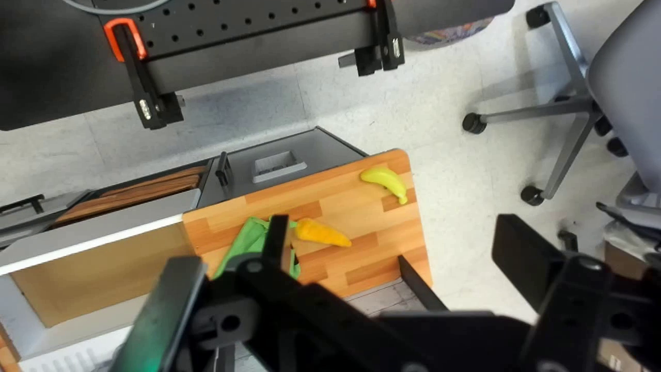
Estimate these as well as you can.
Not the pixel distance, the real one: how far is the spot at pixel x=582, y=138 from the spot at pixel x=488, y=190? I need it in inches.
13.4 inches
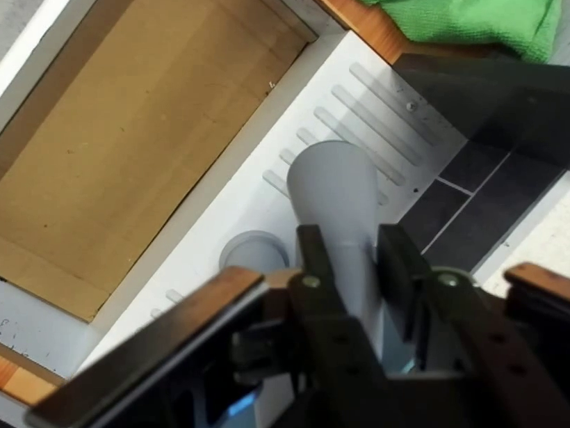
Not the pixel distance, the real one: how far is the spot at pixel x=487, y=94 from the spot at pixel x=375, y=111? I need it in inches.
4.0 inches
